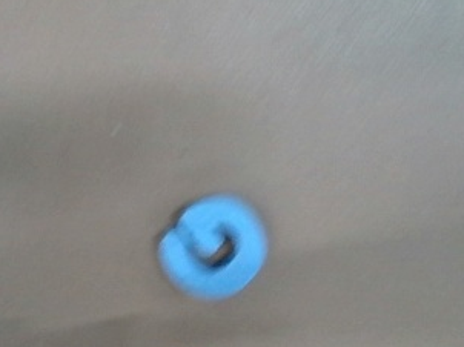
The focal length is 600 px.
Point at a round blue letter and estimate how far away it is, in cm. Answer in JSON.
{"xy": [214, 247], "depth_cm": 19.1}
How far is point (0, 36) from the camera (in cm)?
18.6
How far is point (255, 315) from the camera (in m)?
0.202
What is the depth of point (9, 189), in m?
0.194
